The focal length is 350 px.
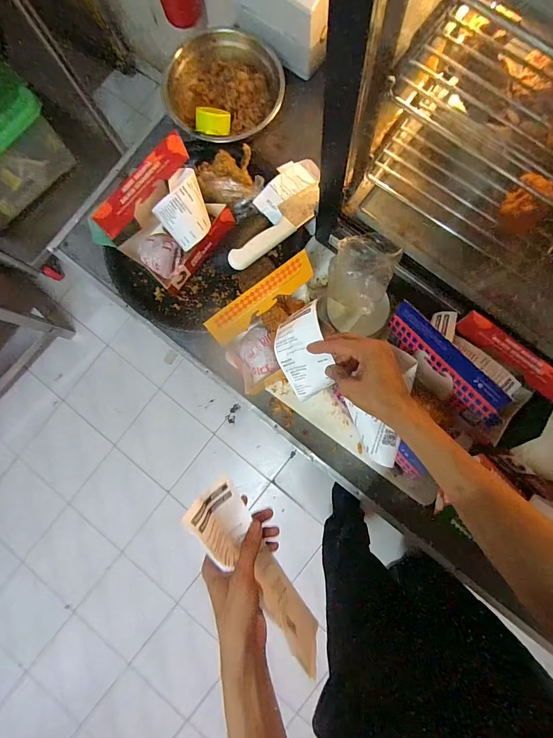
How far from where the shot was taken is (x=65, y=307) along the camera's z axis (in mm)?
1447

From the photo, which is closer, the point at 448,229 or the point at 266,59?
the point at 448,229

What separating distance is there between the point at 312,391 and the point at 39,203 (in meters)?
1.42

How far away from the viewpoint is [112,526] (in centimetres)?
141.4

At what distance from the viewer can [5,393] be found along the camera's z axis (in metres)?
1.47

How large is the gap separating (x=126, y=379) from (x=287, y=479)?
2.521 ft

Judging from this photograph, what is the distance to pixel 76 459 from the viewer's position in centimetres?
145.3

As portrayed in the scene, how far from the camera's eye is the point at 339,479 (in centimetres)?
62.4

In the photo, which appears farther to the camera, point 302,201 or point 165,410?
point 165,410

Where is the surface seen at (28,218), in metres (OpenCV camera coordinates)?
(-0.927, -0.564, 1.337)

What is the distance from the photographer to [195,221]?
22.18 inches

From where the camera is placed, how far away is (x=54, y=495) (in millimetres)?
1471

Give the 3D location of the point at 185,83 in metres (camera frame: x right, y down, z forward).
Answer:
(-0.167, -0.522, 0.656)

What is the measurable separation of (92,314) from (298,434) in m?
1.19

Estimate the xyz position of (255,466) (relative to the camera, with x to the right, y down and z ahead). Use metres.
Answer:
(-0.083, 0.379, 1.383)

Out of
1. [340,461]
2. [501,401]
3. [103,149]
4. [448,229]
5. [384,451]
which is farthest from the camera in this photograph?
[103,149]

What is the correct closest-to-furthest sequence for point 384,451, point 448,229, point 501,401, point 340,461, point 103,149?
point 501,401, point 384,451, point 448,229, point 340,461, point 103,149

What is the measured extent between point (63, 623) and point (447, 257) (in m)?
1.89

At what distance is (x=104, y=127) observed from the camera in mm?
1211

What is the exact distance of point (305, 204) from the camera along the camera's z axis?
62.5cm

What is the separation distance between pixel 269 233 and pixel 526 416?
19.79 inches

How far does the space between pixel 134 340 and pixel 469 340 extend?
1258 mm
